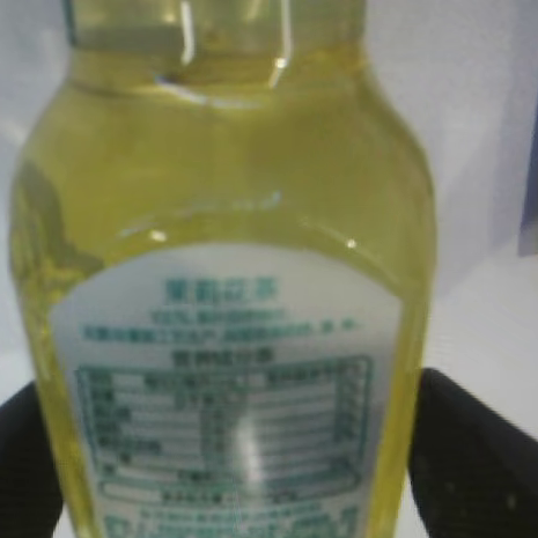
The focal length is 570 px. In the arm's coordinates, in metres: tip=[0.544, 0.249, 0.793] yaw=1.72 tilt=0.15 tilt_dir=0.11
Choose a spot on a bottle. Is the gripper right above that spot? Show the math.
Bottle: pixel (194, 365)
Spot straight below the gripper: (240, 325)
Offset right in the image ≈ -0.006 m
Offset up in the image ≈ 0.041 m (measured in the arm's xy plane; from this camera angle, the point appears below the landing spot)
Image right, in the arm's axes = (cos(yaw), sin(yaw)) = (cos(1.72), sin(1.72)) = (-0.149, 0.989)
Image up, in the arm's axes = (-sin(yaw), cos(yaw)) = (-0.989, -0.149)
Move = offset right * image right + offset up * image up = -0.006 * (-0.149, 0.989) + 0.041 * (-0.989, -0.149) = (-0.040, -0.012) m
Target = tip + move = (0.544, 0.249) + (-0.040, -0.012) = (0.504, 0.237) m
Length of the move = sqrt((-0.040)^2 + (-0.012)^2) = 0.042 m
Lined up (within 0.02 m)? 0.042 >= 0.02, so no
